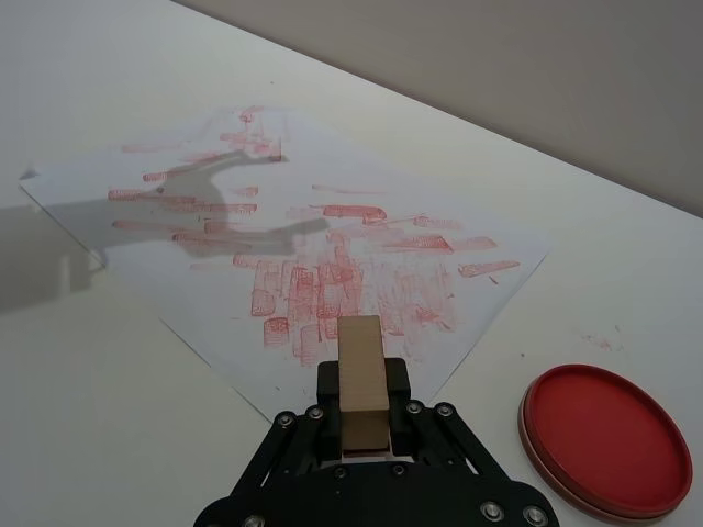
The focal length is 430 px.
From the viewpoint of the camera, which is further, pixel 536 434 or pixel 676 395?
pixel 676 395

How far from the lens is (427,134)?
0.38 metres

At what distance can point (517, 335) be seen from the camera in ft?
0.73

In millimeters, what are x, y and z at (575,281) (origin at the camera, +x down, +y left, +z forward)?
(11, -133, 257)

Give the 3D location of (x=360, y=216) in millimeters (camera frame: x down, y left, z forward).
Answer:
(-30, -5, 282)

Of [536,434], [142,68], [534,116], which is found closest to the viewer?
[536,434]

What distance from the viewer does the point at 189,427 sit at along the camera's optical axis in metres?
0.17

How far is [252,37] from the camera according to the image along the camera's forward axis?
1.739 feet

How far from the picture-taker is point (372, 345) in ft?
0.53

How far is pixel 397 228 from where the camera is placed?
0.907 ft

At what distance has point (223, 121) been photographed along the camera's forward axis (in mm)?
360

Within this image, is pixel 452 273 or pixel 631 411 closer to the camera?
pixel 631 411

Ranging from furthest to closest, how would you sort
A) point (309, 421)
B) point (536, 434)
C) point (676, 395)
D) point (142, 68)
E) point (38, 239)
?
point (142, 68) → point (38, 239) → point (676, 395) → point (536, 434) → point (309, 421)

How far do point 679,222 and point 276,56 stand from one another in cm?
42.4

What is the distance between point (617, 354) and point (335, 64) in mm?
419

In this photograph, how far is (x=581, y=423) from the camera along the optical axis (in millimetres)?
177

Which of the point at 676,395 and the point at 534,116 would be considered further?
the point at 534,116

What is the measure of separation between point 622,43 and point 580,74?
34 millimetres

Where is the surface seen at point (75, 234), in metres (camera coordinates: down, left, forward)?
(-0.017, 0.160, 0.245)

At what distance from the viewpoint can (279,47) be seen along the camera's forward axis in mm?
513

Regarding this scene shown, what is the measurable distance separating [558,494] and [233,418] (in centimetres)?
12.8

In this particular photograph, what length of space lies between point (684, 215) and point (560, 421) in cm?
24.1

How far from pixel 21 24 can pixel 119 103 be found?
0.24 metres
